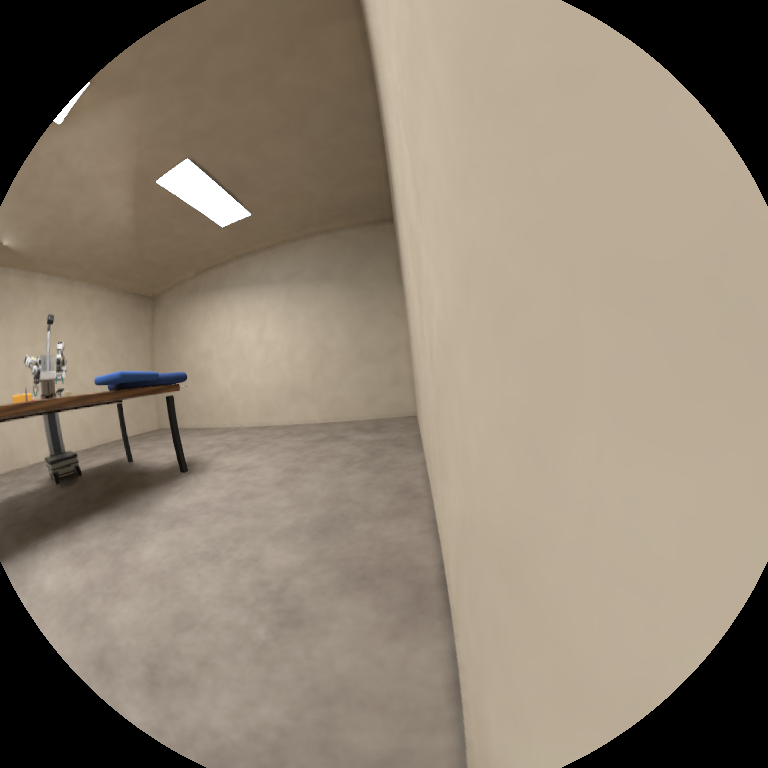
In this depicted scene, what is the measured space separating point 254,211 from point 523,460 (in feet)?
12.479

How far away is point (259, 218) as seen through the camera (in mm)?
2728

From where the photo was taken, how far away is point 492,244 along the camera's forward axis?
0.529 feet

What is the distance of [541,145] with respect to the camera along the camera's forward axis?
2.50 inches

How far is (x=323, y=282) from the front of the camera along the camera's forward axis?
3.554 metres

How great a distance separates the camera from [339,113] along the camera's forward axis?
1.293 m

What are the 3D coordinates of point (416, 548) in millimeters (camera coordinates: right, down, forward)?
(125, 634, 837)

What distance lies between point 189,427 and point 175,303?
257.2 centimetres

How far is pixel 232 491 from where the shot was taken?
140.0 cm

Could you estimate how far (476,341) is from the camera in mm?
253

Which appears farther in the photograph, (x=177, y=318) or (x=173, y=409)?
(x=177, y=318)

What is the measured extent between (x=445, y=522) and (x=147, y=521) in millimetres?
1598

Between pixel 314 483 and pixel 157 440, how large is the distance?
350.5 centimetres

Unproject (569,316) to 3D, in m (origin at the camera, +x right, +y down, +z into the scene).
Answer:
(0.083, -0.030, 0.090)

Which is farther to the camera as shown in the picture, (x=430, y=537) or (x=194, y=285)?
(x=194, y=285)

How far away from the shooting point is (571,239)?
74mm

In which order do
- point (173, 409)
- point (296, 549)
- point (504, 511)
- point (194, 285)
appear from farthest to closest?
1. point (194, 285)
2. point (173, 409)
3. point (296, 549)
4. point (504, 511)

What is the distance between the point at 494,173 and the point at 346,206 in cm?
364.7

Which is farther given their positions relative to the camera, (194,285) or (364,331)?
(194,285)

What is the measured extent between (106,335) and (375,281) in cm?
527.2

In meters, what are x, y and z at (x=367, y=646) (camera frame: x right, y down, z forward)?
(-0.043, 0.676, 0.406)

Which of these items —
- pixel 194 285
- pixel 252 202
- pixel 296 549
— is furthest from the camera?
pixel 194 285

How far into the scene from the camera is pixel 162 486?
1.344 m
